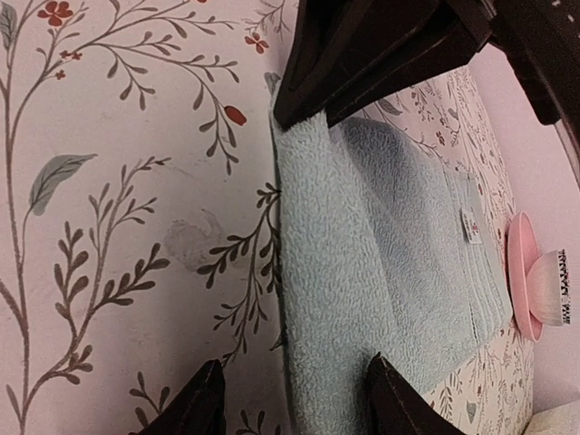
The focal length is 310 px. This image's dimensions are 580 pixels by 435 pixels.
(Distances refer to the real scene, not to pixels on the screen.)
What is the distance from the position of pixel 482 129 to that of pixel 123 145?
0.510 m

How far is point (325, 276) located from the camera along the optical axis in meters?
0.121

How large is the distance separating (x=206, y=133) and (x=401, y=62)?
8.0cm

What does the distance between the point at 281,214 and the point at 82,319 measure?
3.34 inches

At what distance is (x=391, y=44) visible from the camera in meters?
0.086

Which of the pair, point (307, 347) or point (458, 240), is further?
point (458, 240)

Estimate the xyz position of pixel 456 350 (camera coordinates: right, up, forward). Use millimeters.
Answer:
(127, -104, 199)

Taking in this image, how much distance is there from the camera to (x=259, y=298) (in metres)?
0.116

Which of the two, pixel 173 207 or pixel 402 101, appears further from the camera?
pixel 402 101

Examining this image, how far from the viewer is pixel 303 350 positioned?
0.109 m

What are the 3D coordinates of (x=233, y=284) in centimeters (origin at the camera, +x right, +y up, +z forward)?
(-2.2, -2.5, 11.1)

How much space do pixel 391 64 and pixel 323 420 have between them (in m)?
0.132

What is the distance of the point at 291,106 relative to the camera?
0.376ft

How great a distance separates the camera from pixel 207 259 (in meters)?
0.107

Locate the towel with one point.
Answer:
[381,273]

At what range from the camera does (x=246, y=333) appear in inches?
4.27

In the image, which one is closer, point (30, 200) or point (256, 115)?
point (30, 200)

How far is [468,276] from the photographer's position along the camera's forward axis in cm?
23.6
